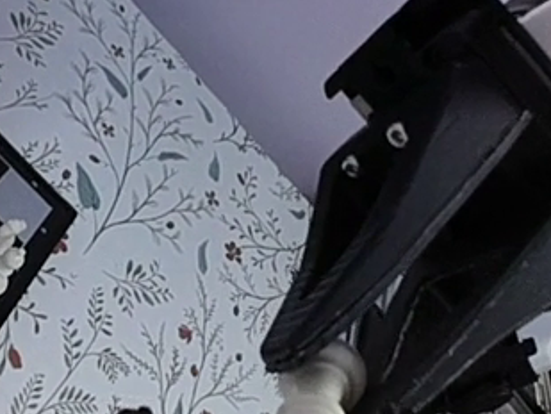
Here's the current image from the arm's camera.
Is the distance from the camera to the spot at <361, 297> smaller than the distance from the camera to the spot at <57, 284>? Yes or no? Yes.
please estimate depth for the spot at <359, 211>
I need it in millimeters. 165
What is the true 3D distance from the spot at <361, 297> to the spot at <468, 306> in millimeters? 26
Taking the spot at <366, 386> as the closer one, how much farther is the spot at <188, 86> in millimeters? 402
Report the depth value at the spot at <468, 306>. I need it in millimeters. 126
